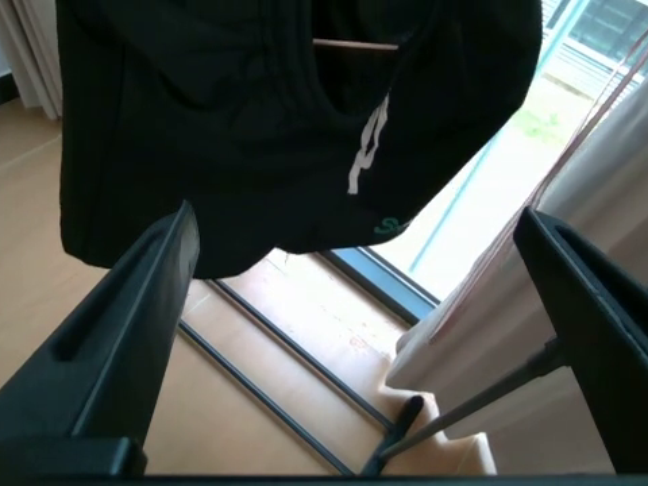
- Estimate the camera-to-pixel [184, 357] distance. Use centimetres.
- 116.8 centimeters.
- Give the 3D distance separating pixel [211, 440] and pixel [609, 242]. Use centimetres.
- 96.2 centimeters.
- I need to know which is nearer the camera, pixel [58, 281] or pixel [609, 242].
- Pixel [609, 242].
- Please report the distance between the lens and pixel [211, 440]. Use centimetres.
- 107.0 centimeters.
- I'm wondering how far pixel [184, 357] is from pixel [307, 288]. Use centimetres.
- 40.6 centimeters.
